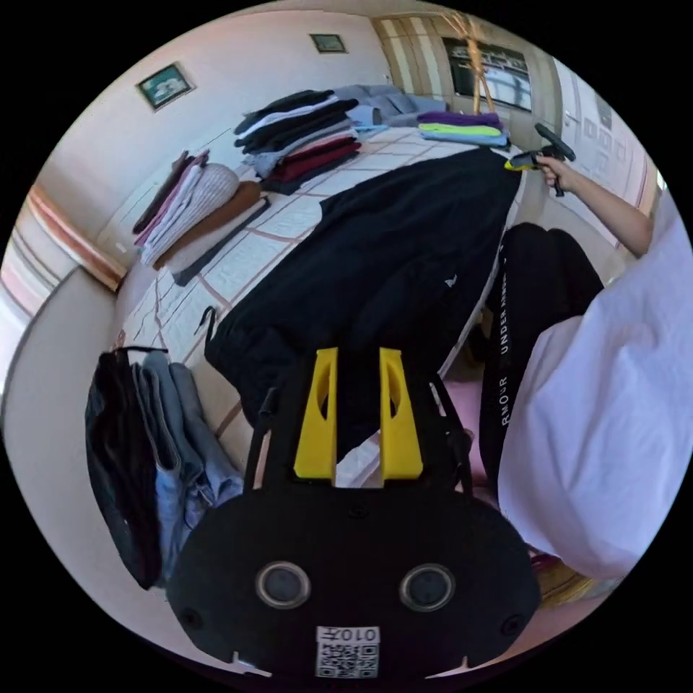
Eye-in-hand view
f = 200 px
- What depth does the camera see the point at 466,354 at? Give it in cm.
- Close to 88.1 cm.
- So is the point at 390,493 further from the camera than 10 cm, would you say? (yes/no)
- No
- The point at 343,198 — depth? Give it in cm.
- Estimated at 41.4 cm.
